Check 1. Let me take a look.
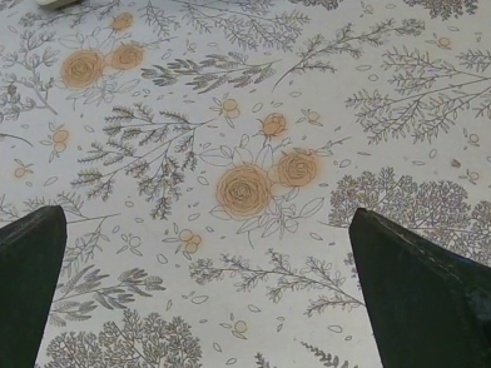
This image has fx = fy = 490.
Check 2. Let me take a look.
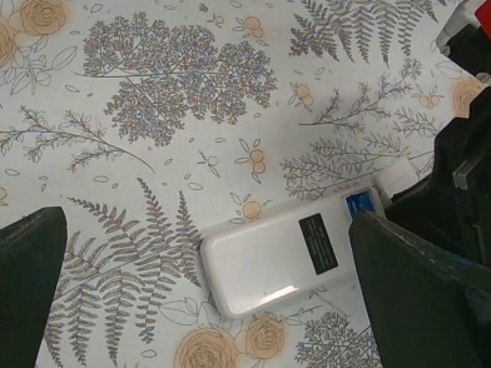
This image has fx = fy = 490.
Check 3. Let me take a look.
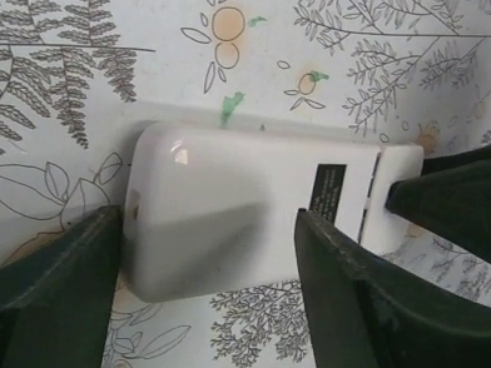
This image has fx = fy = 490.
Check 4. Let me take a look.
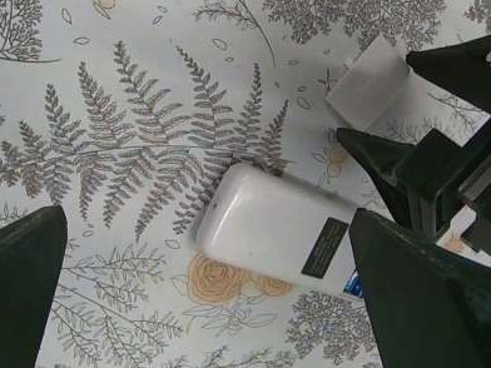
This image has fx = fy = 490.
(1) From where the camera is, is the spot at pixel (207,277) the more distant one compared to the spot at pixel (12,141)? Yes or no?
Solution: Yes
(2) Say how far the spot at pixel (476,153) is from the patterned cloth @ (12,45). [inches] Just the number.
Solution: 7.4
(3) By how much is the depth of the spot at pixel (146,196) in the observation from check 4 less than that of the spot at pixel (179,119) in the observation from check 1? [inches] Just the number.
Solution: 5.0
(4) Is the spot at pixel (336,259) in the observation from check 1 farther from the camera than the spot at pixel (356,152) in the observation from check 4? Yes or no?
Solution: Yes
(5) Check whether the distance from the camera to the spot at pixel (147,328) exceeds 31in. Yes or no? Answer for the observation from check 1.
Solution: No
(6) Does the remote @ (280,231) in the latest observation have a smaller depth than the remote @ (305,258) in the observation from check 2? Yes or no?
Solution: Yes
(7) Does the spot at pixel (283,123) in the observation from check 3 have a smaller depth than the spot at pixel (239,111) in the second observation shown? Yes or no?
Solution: Yes
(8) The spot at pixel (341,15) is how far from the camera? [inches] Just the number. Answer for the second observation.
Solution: 14.7
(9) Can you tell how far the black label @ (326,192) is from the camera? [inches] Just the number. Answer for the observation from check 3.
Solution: 7.1
